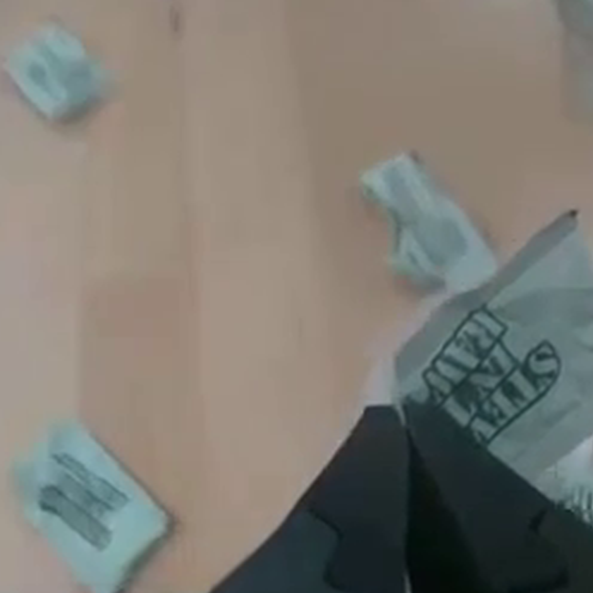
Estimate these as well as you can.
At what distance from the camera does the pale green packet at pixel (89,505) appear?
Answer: It's roughly 0.26 m from the lens.
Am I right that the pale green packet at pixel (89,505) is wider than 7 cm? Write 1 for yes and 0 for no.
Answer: 0
